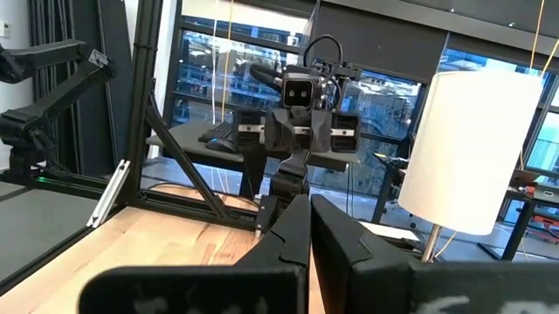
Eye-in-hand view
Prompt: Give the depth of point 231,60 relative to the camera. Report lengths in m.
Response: 3.252m

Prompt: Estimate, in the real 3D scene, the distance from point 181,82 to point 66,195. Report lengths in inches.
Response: 119.3in

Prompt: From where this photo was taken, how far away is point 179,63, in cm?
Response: 330.9cm

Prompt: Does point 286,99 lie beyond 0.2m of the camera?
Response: yes

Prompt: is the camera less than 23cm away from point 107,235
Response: no

